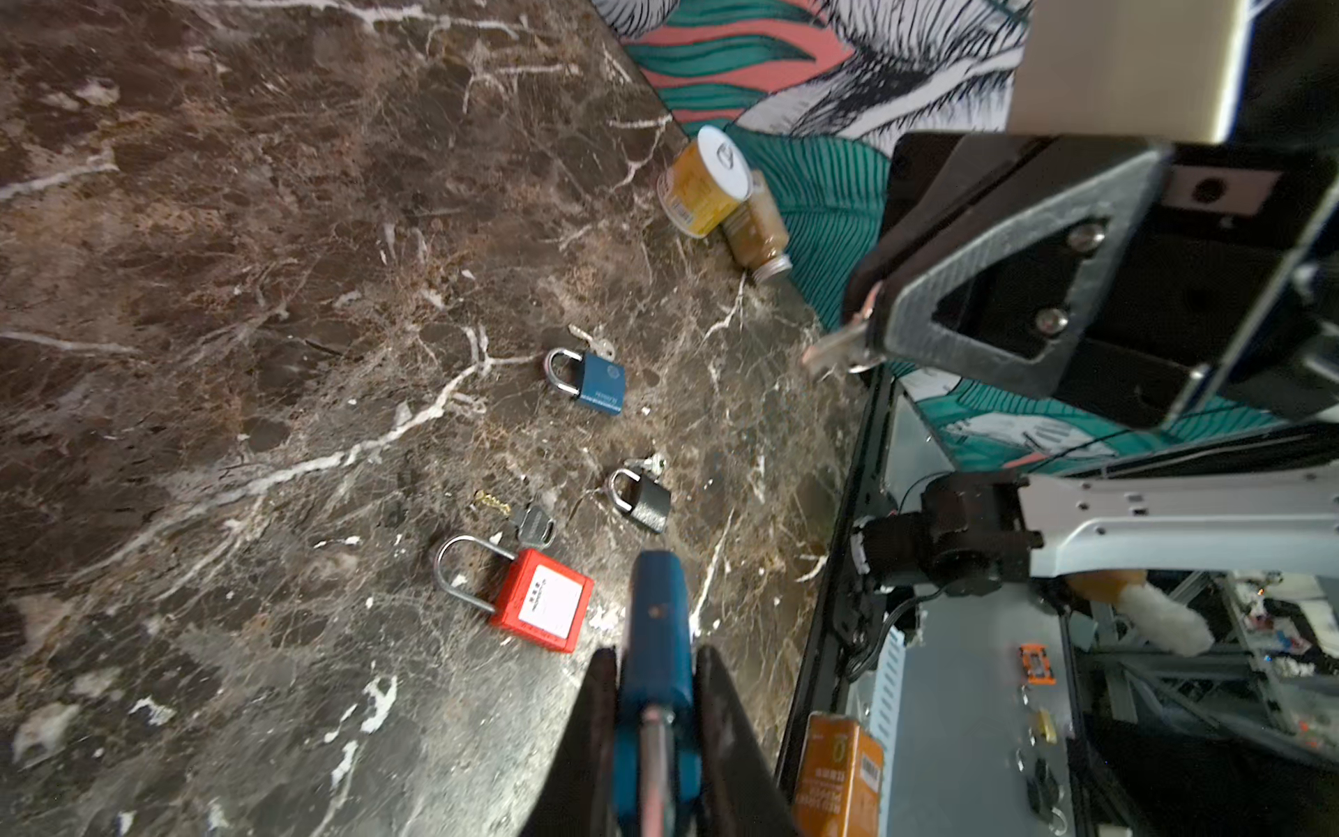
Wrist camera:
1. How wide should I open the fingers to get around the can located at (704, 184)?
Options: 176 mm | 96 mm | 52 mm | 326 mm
96 mm
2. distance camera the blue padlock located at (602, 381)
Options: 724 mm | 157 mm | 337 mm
337 mm
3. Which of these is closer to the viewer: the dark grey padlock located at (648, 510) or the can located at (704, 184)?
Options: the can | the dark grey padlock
the dark grey padlock
